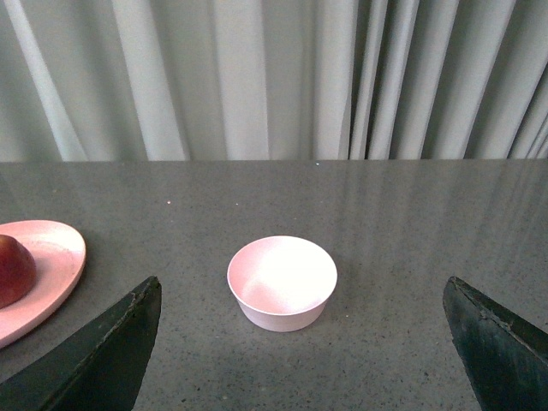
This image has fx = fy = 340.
[request] Need the closer of the spot at 459,122 and the plate @ 51,274 to the camera.
[reply] the plate @ 51,274
[request] Of the bowl @ 282,282 and the spot at 106,66, which sits deeper in the scene?
[reply] the spot at 106,66
[request] Please give distance of the spot at 92,109 from the bowl @ 282,282. Use cm.
[reply] 53.2 cm
